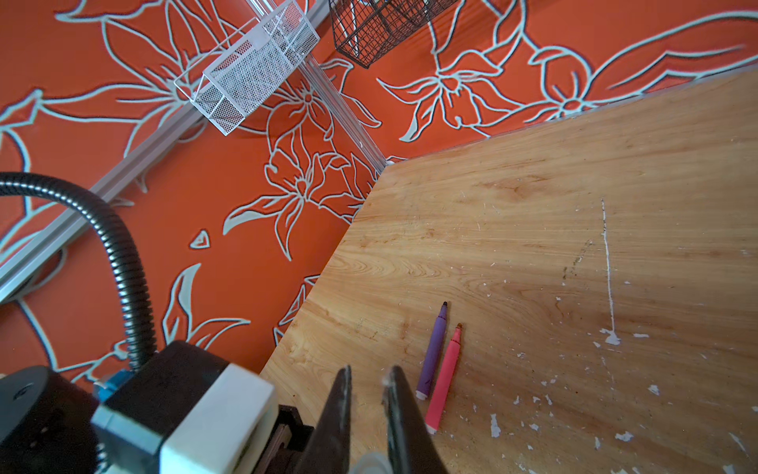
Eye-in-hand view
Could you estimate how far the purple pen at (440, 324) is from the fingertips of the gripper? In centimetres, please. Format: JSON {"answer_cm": 30.0}
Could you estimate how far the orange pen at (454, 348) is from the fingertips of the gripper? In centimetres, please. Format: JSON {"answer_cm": 27.9}
